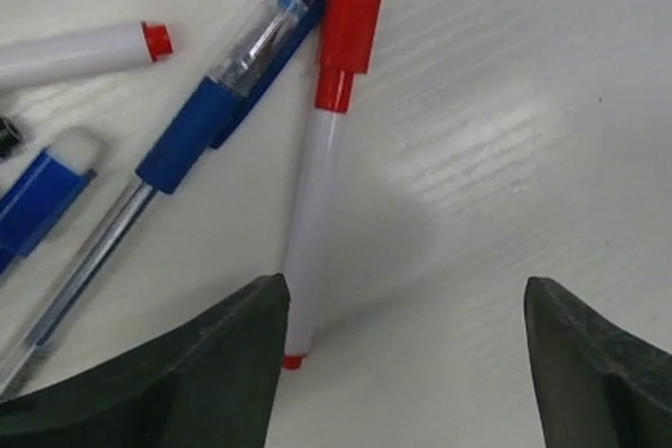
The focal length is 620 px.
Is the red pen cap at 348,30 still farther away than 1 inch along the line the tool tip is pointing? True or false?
True.
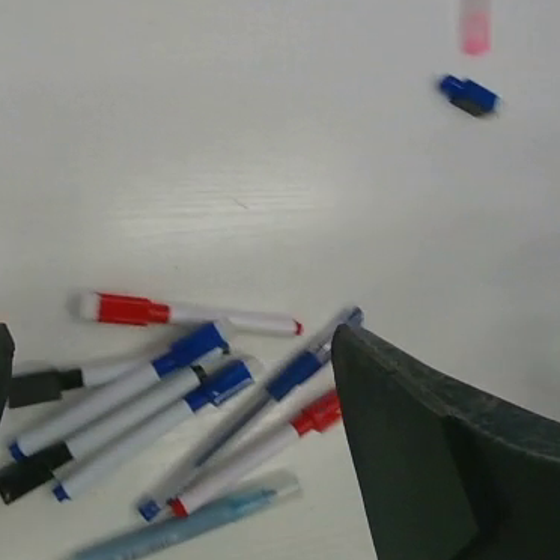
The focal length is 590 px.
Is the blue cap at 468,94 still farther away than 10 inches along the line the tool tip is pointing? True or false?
False.
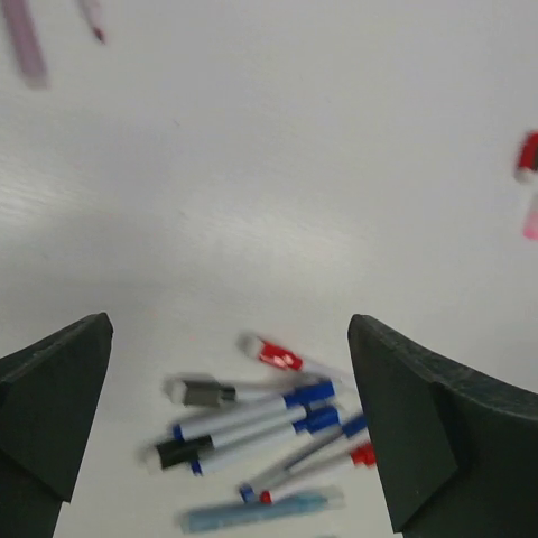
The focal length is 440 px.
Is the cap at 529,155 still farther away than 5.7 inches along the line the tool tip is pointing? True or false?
True.
